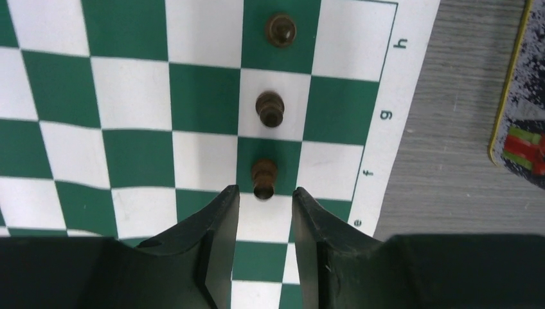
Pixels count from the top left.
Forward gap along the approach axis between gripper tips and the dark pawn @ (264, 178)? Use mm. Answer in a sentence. Only counting the approach direction, the dark pawn @ (264, 178) is forward of the fingertip plane by 5 mm.
